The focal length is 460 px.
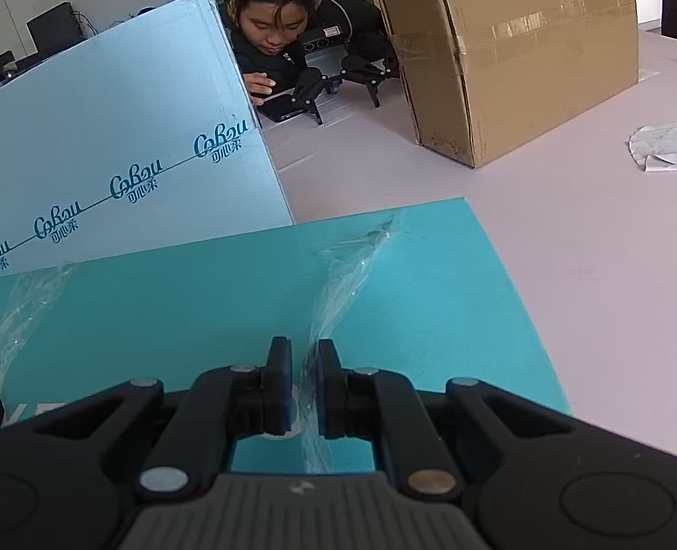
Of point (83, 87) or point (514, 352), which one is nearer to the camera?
point (514, 352)

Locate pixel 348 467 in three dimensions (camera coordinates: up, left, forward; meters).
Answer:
(-0.059, -0.004, 0.131)

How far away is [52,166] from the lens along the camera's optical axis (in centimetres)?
33.5

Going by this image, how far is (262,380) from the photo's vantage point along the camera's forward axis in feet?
0.34

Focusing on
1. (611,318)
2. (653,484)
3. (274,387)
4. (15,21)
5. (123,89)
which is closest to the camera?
(653,484)

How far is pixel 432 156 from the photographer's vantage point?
0.56m

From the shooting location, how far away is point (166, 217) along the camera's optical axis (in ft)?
1.32

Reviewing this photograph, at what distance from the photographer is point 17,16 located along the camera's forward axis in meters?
2.60

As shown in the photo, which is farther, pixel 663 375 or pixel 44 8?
pixel 44 8

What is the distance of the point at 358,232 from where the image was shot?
19.9 centimetres

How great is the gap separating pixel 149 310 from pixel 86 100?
0.25 m

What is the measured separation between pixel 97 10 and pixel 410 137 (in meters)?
3.56

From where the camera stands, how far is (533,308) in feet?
1.07

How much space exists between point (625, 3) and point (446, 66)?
0.37 meters

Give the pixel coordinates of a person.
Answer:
(282, 15)

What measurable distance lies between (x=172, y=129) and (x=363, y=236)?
253mm

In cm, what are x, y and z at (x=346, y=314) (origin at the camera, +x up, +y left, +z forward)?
(-1.5, -0.3, 16.9)

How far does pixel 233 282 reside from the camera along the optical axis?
185mm
